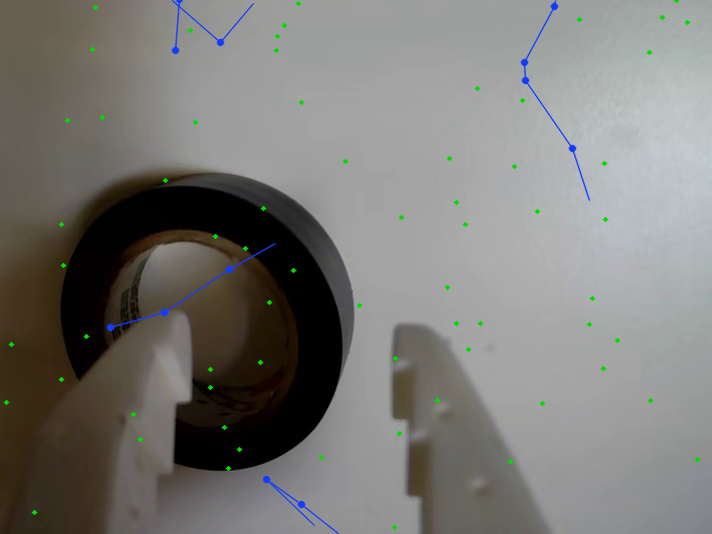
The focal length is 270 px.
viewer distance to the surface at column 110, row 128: 0.114 m
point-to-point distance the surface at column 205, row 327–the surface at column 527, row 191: 0.154 m
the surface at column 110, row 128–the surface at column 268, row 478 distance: 0.181 m
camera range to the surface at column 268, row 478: 0.143 m
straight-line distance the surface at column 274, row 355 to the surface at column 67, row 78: 0.147 m
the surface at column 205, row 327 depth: 0.128 m
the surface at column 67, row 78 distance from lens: 0.111 m
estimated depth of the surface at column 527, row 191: 0.113 m
